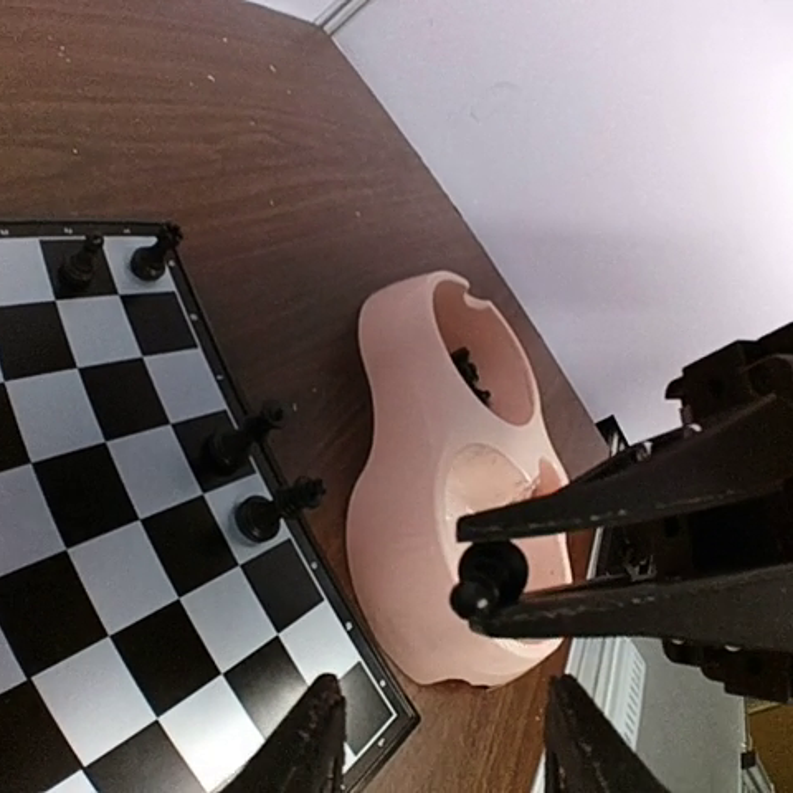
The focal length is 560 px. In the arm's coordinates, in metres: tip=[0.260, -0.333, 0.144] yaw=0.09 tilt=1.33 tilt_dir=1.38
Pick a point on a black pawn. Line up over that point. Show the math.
Black pawn: at (258, 516)
Going straight down, the gripper lands at: (179, 737)
Error right in the image: about 0.006 m
Error up in the image: about 0.090 m
Image right, in the arm's axes = (cos(yaw), sin(yaw)) = (cos(0.09), sin(0.09)) = (0.996, 0.090)
Image up, in the arm's axes = (-sin(yaw), cos(yaw)) = (-0.090, 0.996)
Move = error right * image right + error up * image up = 0.006 * (0.996, 0.090) + 0.090 * (-0.090, 0.996) = (-0.002, 0.090) m
Goal = tip + move = (0.260, -0.333) + (-0.002, 0.090) = (0.258, -0.243) m
Distance to move = sqrt((-0.002)^2 + 0.090^2) = 0.090 m
Already lined up (within 0.02 m)? 0.090 >= 0.02, so no
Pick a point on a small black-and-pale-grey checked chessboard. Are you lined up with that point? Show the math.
Small black-and-pale-grey checked chessboard: at (98, 636)
Going straight down, the gripper lands at: (179, 737)
Error right in the image: about -0.037 m
Error up in the image: about 0.022 m
Image right, in the arm's axes = (cos(yaw), sin(yaw)) = (cos(0.09), sin(0.09)) = (0.996, 0.090)
Image up, in the arm's axes = (-sin(yaw), cos(yaw)) = (-0.090, 0.996)
Move = error right * image right + error up * image up = -0.037 * (0.996, 0.090) + 0.022 * (-0.090, 0.996) = (-0.039, 0.019) m
Goal = tip + move = (0.260, -0.333) + (-0.039, 0.019) = (0.221, -0.314) m
Distance to move = sqrt((-0.039)^2 + 0.019^2) = 0.043 m
Lined up (within 0.02 m)? 0.043 >= 0.02, so no
